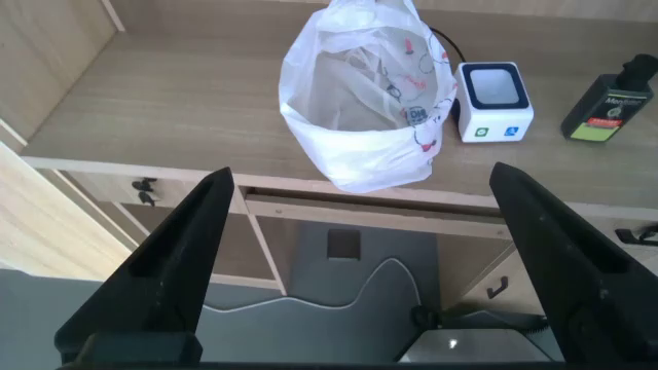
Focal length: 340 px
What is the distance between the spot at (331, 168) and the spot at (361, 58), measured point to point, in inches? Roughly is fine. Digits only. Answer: 12
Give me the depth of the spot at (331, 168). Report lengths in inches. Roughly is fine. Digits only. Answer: 16
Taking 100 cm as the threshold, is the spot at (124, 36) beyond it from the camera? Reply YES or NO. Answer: NO
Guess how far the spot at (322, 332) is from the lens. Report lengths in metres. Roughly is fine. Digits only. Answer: 1.04
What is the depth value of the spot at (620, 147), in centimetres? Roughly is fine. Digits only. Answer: 52
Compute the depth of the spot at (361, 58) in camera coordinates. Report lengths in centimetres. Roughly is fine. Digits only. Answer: 61
